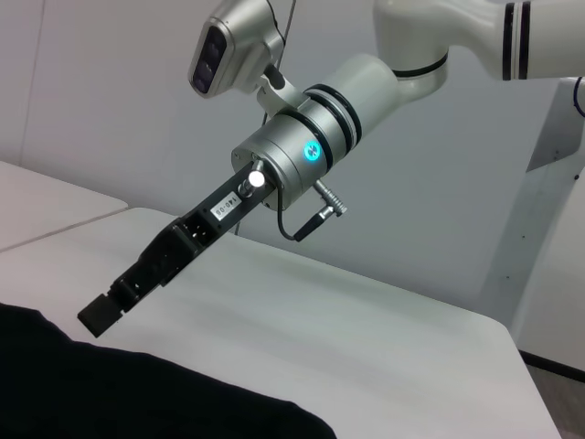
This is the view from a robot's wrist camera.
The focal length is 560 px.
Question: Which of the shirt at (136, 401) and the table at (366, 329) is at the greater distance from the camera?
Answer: The table is the more distant one.

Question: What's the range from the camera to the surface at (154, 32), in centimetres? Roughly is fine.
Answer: Around 82 centimetres.

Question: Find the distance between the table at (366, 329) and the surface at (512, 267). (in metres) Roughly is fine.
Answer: Best guess: 1.50 metres.

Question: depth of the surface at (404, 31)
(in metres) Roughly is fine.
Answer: 0.47 metres from the camera.

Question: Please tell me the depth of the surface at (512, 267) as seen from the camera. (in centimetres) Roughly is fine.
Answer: Around 196 centimetres.

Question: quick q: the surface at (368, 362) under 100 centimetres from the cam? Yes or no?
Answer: Yes

